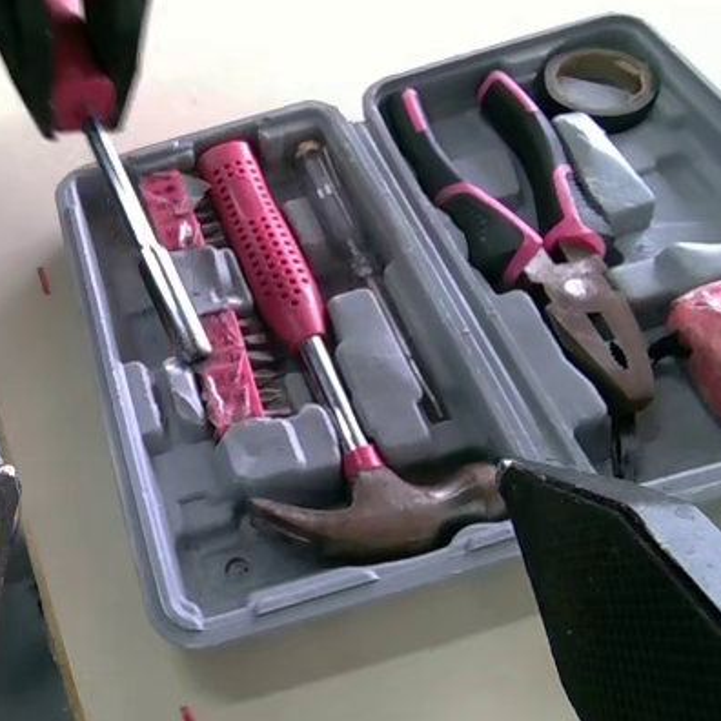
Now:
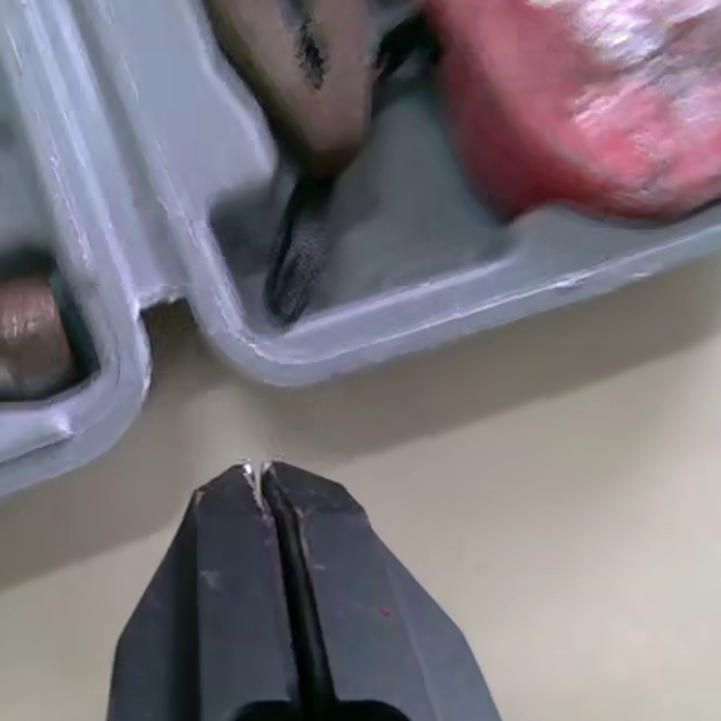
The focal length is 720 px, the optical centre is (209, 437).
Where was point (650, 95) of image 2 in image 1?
out of view
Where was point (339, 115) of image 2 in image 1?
[640, 381]
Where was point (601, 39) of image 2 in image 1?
out of view
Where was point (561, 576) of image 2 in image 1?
out of view
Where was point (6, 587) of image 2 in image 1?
[469, 630]
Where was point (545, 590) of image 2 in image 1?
out of view
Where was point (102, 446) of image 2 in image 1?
hidden
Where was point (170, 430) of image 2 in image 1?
hidden
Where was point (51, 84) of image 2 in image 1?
[487, 370]
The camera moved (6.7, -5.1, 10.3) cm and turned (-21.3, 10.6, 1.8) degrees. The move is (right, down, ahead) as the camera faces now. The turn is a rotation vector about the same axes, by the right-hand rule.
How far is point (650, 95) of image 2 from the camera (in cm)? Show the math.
Match in image 1: out of view, so can't triangulate
Estimated depth: about 10.8 cm
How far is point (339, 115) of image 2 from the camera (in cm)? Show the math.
Match in image 1: (640, 381)
Lens distortion: small
With the camera's turn undone = (640, 381) rotated by (21.3, -10.6, -1.8) degrees = (502, 96)
Disparity in x = 502 - 339 = 163 px
Pixels from centre = 502 - 209 = 293 px
Depth = (focal length * move right - pixels from centre * move ahead) / disparity = (720 * 6.7 - 293 * 10.3) / 163 = (4824 - 3017.9) / 163 = 1806.1 / 163 = 11.1 cm
